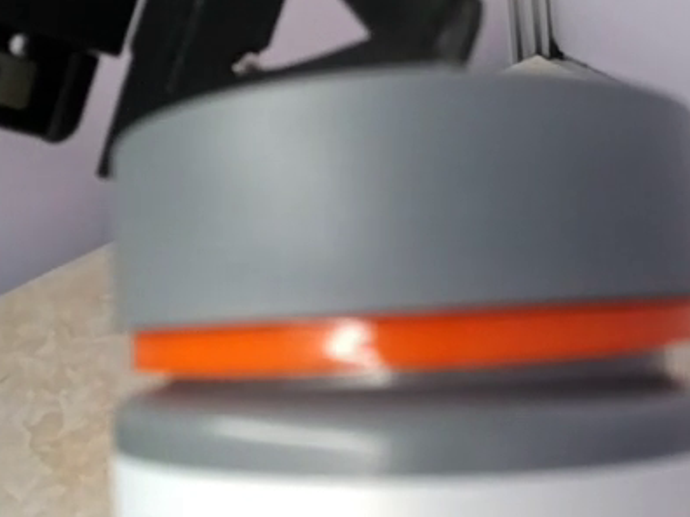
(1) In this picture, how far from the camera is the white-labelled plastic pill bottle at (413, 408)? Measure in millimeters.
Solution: 50
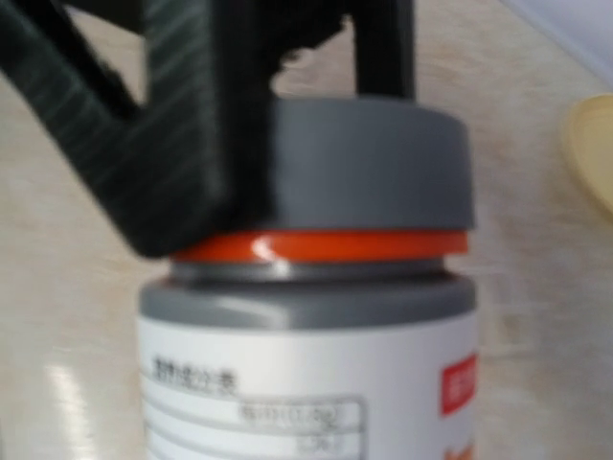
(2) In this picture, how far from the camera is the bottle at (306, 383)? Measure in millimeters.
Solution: 48
